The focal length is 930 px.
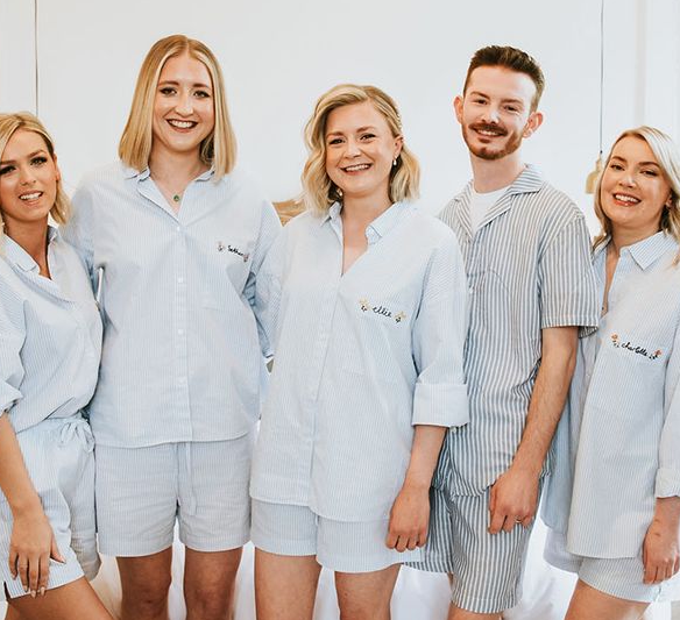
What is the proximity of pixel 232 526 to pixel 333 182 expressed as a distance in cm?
76

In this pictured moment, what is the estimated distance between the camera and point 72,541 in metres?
1.84

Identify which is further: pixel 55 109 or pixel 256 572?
pixel 55 109

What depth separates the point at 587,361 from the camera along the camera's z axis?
6.23 feet

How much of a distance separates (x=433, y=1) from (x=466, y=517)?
327 centimetres

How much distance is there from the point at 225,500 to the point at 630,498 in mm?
822

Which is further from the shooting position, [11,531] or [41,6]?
[41,6]

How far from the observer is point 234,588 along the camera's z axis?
2083mm

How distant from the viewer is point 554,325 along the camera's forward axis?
1823mm

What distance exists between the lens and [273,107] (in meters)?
4.56

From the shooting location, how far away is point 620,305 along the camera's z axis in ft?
6.11

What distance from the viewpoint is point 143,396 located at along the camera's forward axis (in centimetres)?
190

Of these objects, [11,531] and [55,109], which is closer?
[11,531]

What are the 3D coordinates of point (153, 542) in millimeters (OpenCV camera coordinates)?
(-392, 488, 1923)

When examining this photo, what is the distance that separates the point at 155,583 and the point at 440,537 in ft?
2.04

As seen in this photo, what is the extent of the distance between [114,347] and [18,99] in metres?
2.99

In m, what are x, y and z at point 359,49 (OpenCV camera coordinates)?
(0.09, -1.27, 4.54)

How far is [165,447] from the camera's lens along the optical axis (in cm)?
192

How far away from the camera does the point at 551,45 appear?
457 cm

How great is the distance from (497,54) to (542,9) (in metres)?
2.84

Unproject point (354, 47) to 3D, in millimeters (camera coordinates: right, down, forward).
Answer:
(70, -1284, 4543)
